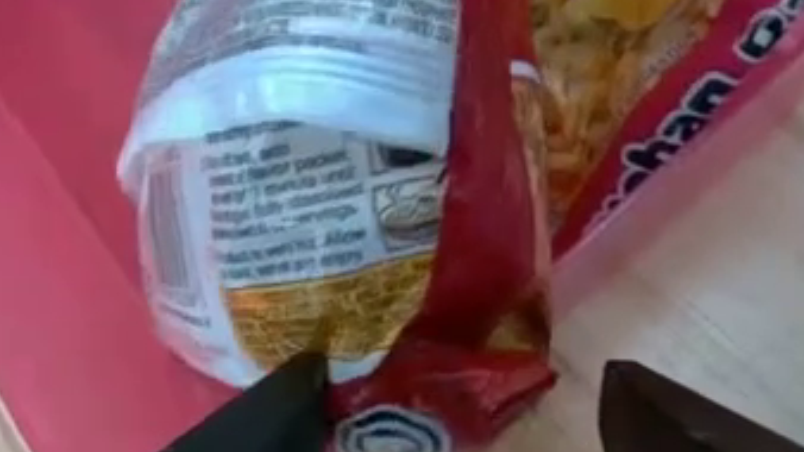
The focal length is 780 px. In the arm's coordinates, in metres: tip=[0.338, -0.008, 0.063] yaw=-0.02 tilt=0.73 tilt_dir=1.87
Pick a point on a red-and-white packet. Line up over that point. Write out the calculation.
Red-and-white packet: pixel (348, 160)
Going straight down, the gripper lands at: (468, 390)
Gap right in the picture ~ -0.010 m
Gap up in the picture ~ 0.025 m
Picture right, in the arm's axes = (cos(yaw), sin(yaw)) = (cos(-0.02), sin(-0.02)) = (1.000, -0.020)
Picture up, in the arm's axes = (-sin(yaw), cos(yaw)) = (0.020, 1.000)
Move = gap right * picture right + gap up * picture up = -0.010 * (1.000, -0.020) + 0.025 * (0.020, 1.000) = (-0.009, 0.025) m
New position = tip + move = (0.338, -0.008) + (-0.009, 0.025) = (0.329, 0.017) m
Distance to move = sqrt((-0.009)**2 + 0.025**2) = 0.027 m
Lined up before moving (within 0.02 m)? 0.027 >= 0.02, so no
